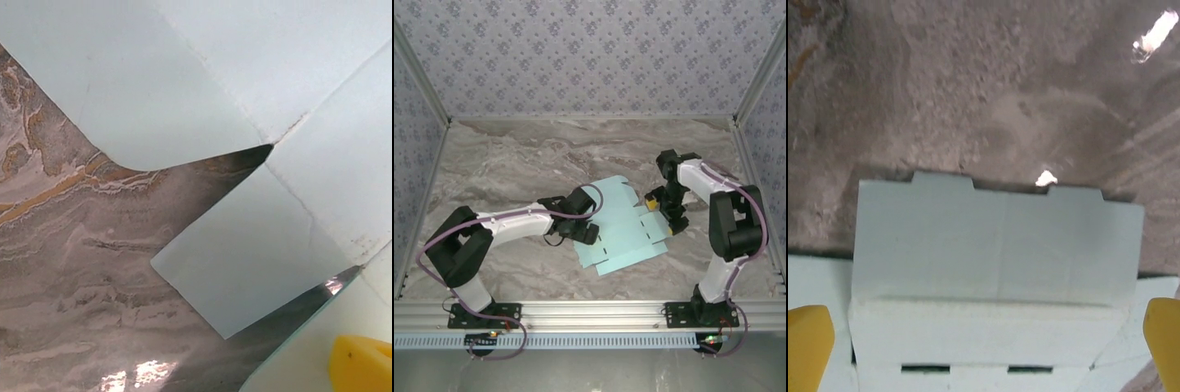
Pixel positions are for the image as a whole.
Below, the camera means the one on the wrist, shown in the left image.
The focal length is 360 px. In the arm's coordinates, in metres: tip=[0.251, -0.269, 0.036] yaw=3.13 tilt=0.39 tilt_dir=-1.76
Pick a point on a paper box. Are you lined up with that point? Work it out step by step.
Paper box: at (369, 156)
Going straight down, the gripper lands at: (154, 326)
Offset right in the image ~ 0.055 m
Offset up in the image ~ 0.052 m
Image right, in the arm's axes = (cos(yaw), sin(yaw)) = (cos(3.13), sin(3.13)) = (-1.000, 0.012)
Image up, in the arm's axes = (-sin(yaw), cos(yaw)) = (-0.012, -1.000)
Move = offset right * image right + offset up * image up = 0.055 * (-1.000, 0.012) + 0.052 * (-0.012, -1.000) = (-0.056, -0.051) m
New position = tip + move = (0.251, -0.269) + (-0.056, -0.051) = (0.195, -0.320) m
Length of the move = sqrt((-0.056)**2 + (-0.051)**2) = 0.076 m
Lined up (within 0.02 m)? 0.076 >= 0.02, so no
